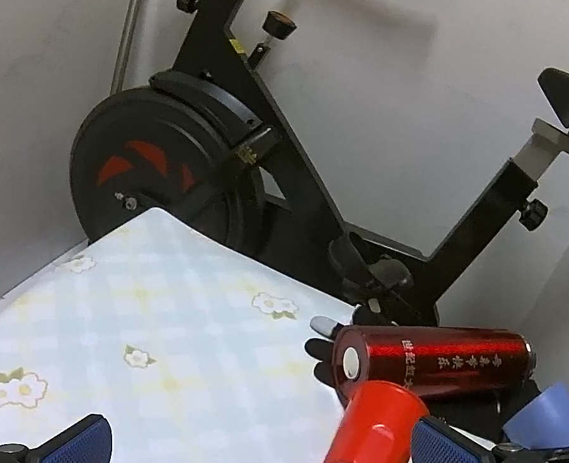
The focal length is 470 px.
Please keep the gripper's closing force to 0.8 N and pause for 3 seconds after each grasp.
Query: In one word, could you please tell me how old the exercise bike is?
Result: Unknown
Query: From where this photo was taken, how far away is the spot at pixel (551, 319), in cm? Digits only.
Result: 90
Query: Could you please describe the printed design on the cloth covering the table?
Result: It has scattered pale flowers over a soft, light blue and cream checked background.
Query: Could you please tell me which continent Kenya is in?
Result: Kenya is in Africa.
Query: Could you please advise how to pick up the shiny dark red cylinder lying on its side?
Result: Please grip it gently around the middle and keep it steady, as its rounded shape could let it roll away.
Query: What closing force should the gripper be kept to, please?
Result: The gripper's closing force should be kept to 0.8 N.
